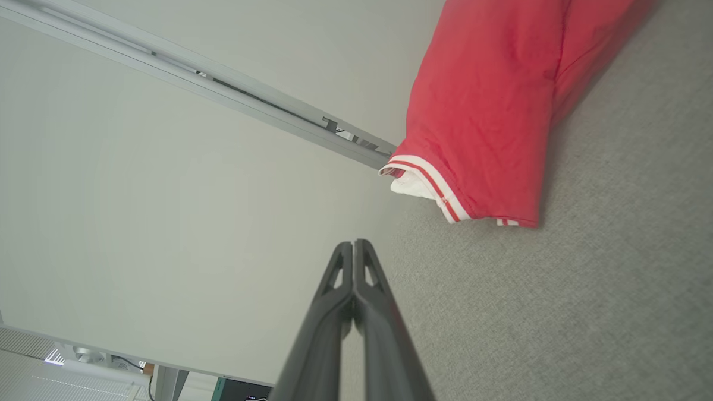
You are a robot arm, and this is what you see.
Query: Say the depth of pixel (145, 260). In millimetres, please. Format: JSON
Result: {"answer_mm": 779}
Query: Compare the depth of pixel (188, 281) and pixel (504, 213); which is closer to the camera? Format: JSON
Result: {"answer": "pixel (504, 213)"}
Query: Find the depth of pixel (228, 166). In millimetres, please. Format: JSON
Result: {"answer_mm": 699}
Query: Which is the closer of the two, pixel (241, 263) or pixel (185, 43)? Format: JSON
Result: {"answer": "pixel (185, 43)"}
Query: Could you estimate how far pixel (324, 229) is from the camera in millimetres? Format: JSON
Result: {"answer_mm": 766}
